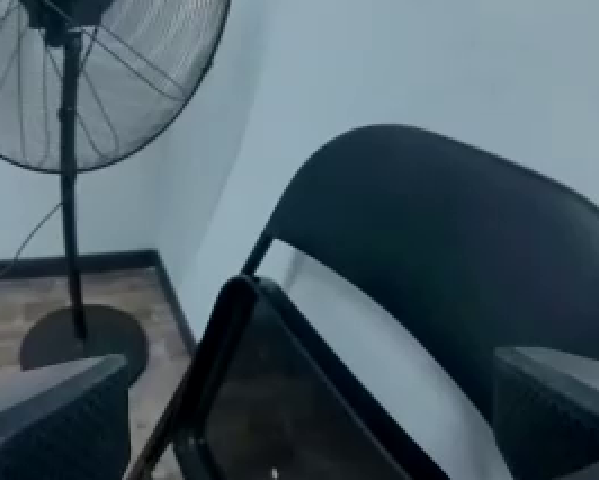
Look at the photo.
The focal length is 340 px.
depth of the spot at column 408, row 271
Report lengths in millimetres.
Roughly 318mm.
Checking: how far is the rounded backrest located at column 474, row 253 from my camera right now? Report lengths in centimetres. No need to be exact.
27cm or so.
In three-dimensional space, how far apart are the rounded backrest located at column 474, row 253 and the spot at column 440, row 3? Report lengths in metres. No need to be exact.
Estimated: 0.28m.
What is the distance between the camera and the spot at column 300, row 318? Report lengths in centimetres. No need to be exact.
Looks like 38cm.
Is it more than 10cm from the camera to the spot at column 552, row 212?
Yep.
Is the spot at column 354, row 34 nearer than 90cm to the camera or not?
Yep.
